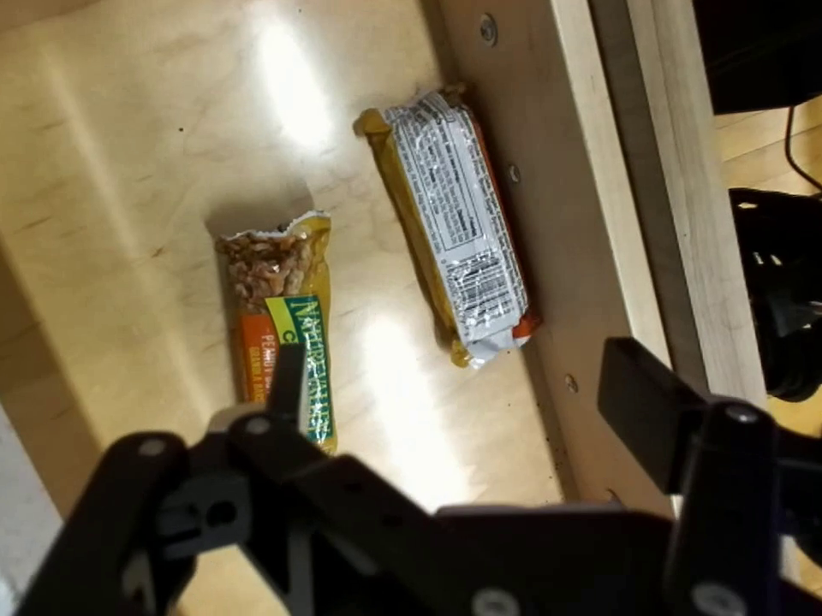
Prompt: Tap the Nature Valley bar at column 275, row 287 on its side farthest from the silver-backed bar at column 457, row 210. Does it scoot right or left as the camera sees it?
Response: right

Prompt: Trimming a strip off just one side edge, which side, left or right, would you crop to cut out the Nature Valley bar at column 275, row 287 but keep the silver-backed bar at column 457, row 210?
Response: left

